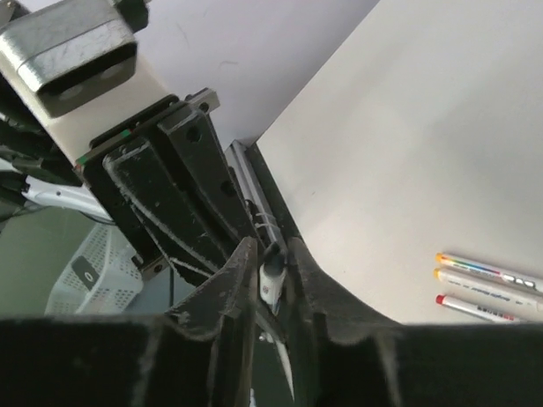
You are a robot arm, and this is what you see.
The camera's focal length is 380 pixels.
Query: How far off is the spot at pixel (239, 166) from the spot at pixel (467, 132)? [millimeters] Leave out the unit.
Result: 435
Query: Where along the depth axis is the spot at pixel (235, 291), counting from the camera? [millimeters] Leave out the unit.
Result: 92
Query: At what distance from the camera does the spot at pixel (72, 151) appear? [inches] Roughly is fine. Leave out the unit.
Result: 7
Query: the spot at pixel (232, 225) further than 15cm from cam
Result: yes
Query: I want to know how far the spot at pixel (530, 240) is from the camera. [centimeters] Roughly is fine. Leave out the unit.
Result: 33
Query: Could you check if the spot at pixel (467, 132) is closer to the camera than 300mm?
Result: no
